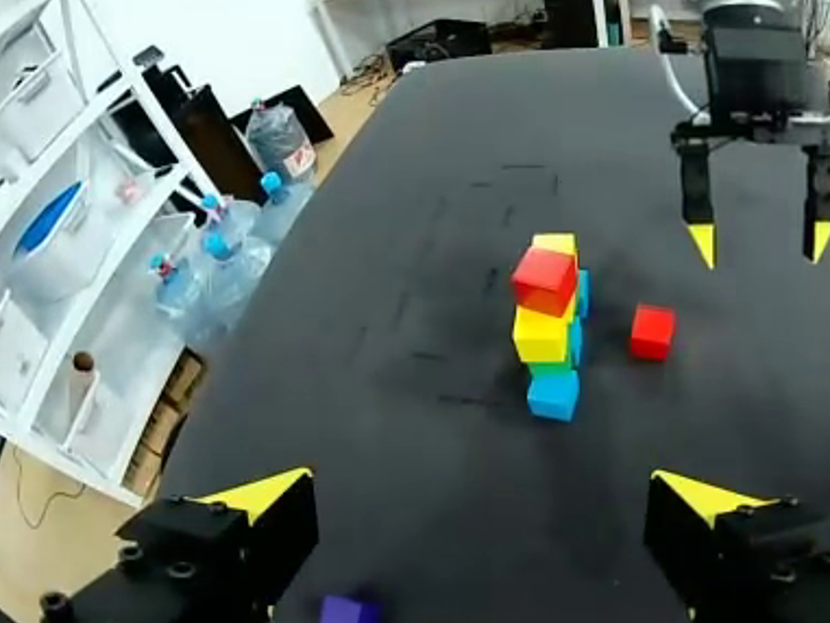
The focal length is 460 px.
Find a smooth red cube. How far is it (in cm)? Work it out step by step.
Position in the image: (547, 277)
Endpoints: (512, 273), (576, 289)
Size in pixels = √((576 - 512)² + (289 - 273)²) = 66 px
Physical size ≈ 4.1 cm
Distance from the camera = focal length · physical size / size in pixels = 460 · 4.1 / 66 = 28.6 cm
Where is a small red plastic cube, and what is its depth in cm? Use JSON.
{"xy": [654, 323], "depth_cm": 33.6}
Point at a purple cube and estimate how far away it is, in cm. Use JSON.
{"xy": [354, 621], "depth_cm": 25.0}
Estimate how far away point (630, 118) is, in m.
0.555
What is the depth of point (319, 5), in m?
2.374
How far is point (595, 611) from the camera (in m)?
0.250
